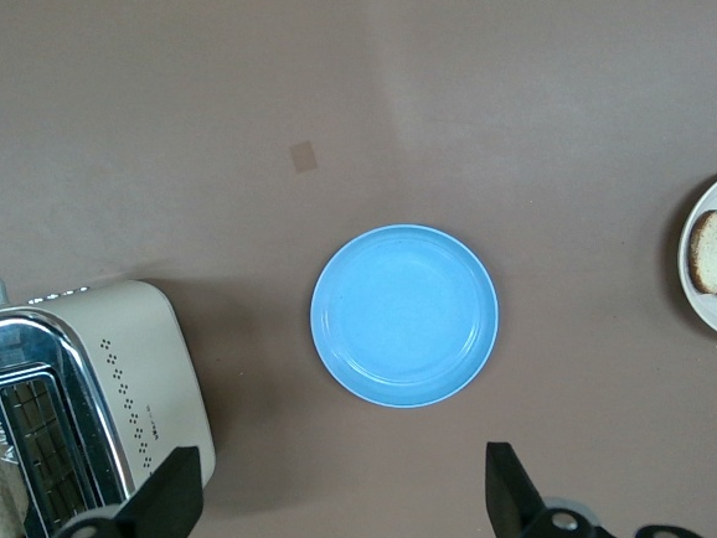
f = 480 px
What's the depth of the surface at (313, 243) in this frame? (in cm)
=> The surface at (313, 243) sits about 52.5 cm away.
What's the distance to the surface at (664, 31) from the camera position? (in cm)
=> I'd estimate 48.5 cm.
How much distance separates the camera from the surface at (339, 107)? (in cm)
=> Around 50.7 cm.
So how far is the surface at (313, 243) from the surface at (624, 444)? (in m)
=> I get 0.425 m.
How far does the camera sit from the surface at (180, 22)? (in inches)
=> Somewhere near 19.8 in.
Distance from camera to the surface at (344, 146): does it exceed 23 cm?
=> Yes
